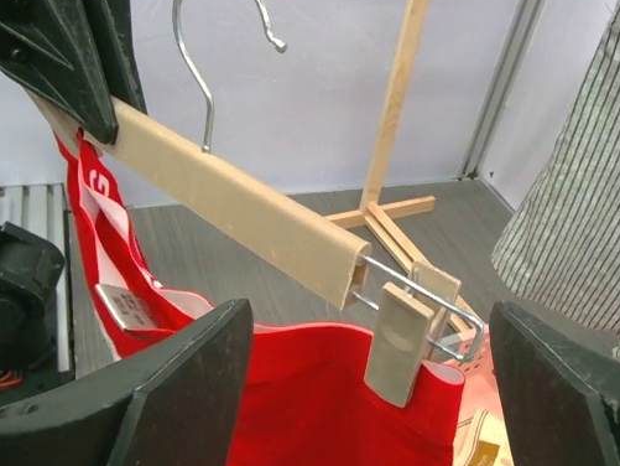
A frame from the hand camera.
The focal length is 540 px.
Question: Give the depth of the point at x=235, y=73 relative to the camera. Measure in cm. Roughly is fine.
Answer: The point at x=235, y=73 sits about 80 cm away.

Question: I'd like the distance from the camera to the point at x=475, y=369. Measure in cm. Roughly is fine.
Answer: Looks like 63 cm.

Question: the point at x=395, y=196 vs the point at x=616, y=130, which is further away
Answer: Probably the point at x=395, y=196.

